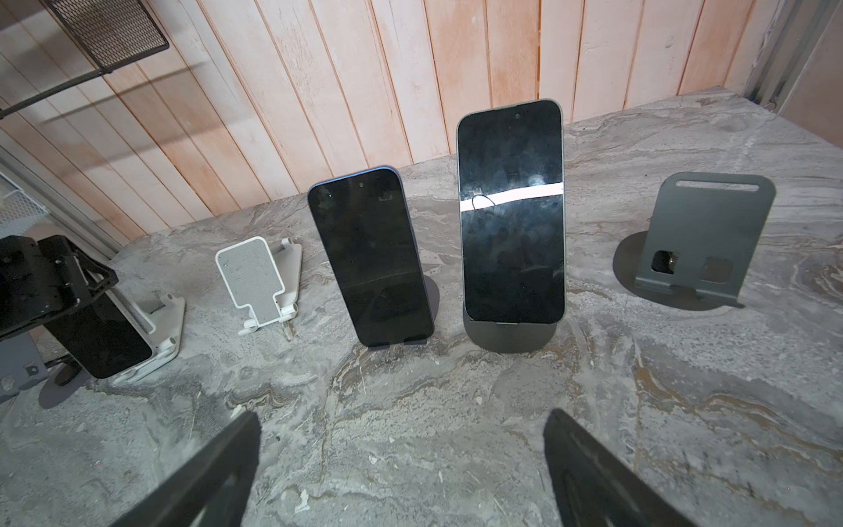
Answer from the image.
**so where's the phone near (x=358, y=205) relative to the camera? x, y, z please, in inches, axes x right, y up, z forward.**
(-1.2, 1.4, 8.5)

